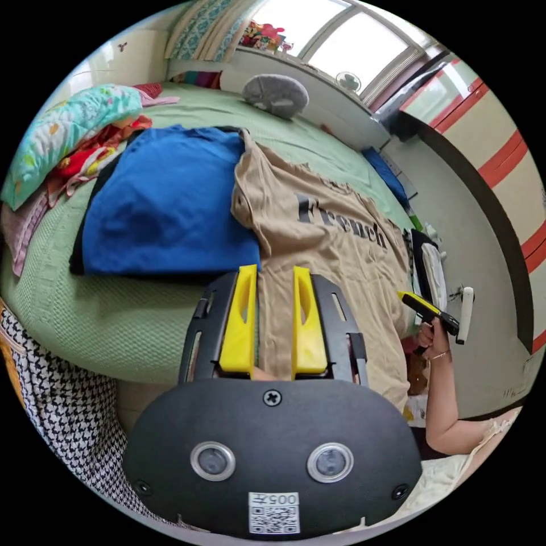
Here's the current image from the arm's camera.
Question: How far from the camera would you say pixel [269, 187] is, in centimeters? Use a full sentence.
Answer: Pixel [269, 187] has a depth from the camera of 32.8 cm.

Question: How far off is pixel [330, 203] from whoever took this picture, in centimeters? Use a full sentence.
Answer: Pixel [330, 203] sits 45.4 cm from the camera.

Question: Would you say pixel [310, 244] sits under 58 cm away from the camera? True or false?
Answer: True

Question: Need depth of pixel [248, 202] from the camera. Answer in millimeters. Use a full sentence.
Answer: The z-distance from the camera to pixel [248, 202] is 213 mm.

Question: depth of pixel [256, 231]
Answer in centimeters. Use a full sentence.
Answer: The camera sees pixel [256, 231] at a depth of 24.2 cm.

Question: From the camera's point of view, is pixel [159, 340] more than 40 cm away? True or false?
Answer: False

